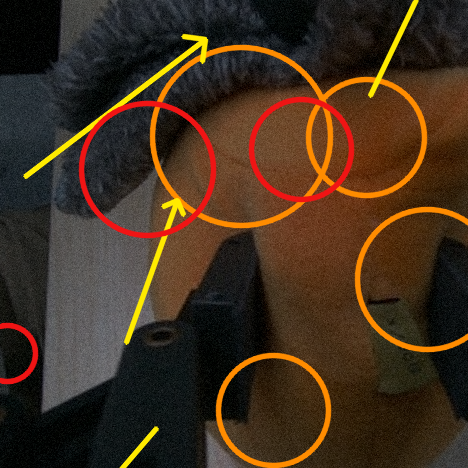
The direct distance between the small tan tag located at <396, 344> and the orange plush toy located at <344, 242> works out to 0.9 in.
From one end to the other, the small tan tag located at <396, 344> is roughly 0.7 in.
